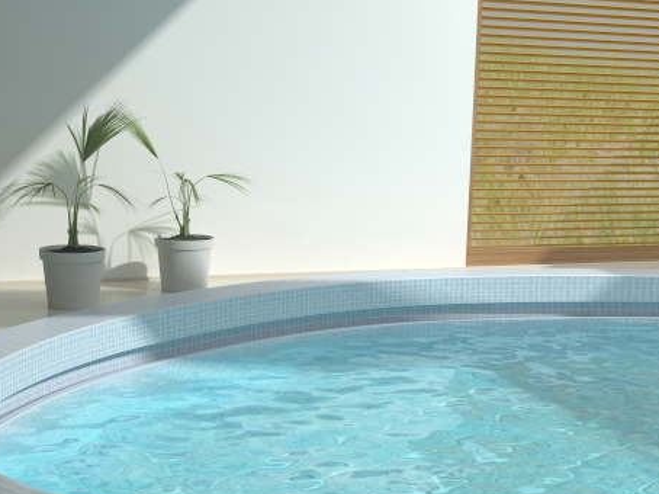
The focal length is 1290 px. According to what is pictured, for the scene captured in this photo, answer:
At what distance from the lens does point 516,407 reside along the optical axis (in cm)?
707

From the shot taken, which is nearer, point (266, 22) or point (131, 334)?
point (131, 334)

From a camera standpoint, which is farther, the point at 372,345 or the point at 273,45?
the point at 273,45

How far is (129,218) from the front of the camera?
370 inches

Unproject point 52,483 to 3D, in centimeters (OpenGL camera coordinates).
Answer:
(-120, -103, -560)

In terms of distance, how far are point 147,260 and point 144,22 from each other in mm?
1672

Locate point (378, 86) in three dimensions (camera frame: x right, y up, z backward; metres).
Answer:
(0.37, 1.21, -9.95)

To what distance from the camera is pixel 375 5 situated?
9.85 meters

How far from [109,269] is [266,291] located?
1.37 metres

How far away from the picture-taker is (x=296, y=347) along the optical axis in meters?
8.50

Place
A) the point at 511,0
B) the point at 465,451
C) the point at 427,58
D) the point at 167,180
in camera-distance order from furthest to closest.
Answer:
the point at 511,0 → the point at 427,58 → the point at 167,180 → the point at 465,451

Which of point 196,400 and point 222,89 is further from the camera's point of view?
point 222,89

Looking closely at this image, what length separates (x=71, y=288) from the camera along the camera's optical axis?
26.9ft

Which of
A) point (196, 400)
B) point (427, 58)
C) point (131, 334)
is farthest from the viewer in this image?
point (427, 58)

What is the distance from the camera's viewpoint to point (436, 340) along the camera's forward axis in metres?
8.85

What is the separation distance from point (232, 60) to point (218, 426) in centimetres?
372

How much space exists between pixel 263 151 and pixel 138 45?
3.85 feet

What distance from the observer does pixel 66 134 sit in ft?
30.0

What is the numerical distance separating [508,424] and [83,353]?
243cm

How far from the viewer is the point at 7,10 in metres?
8.92

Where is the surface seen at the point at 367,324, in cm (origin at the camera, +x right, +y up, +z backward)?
(28, -56, -932)

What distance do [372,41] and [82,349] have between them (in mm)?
3761

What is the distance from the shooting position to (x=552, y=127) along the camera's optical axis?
695 inches
